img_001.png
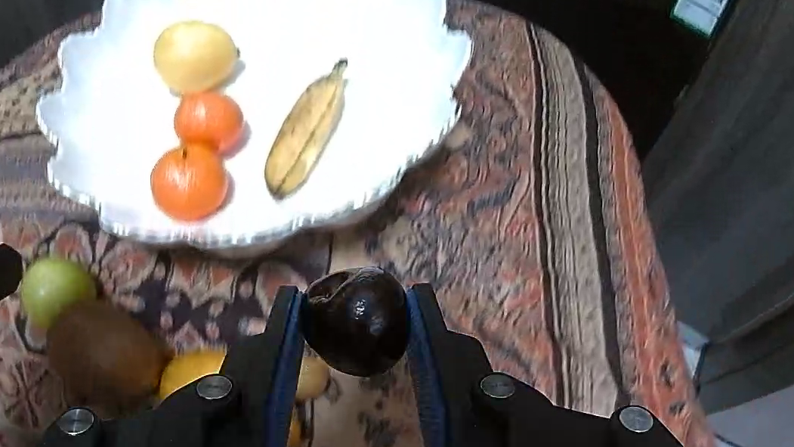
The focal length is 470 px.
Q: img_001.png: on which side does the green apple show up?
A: left
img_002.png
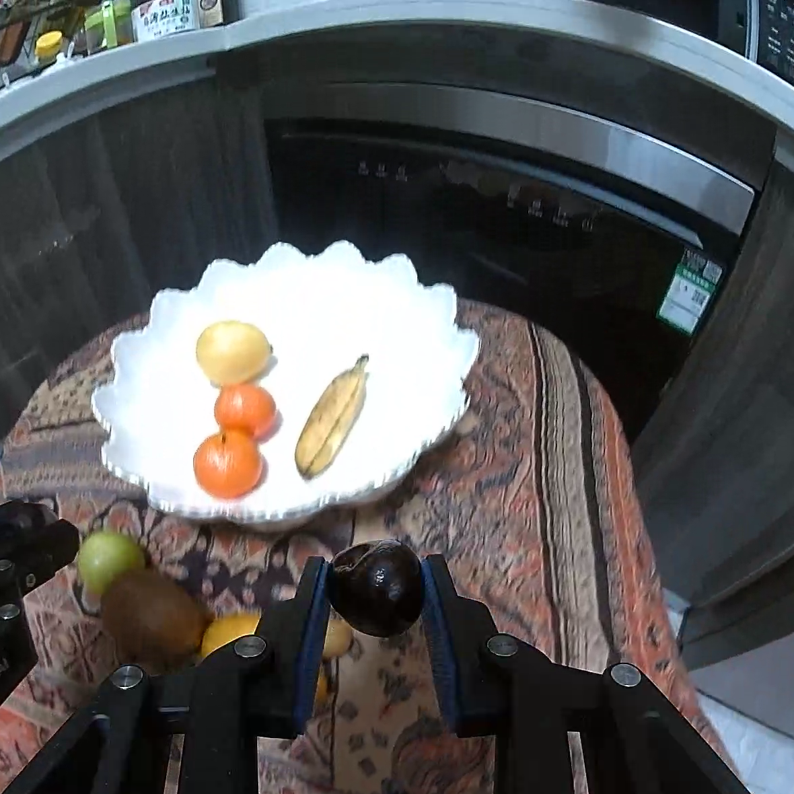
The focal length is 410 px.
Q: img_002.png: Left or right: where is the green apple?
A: left
